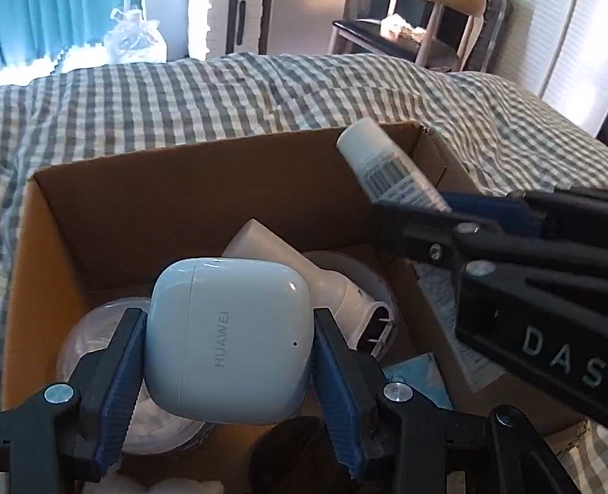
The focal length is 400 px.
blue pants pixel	Not in view
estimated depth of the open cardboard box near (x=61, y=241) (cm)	18
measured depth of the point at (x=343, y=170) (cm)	22
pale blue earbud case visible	Y
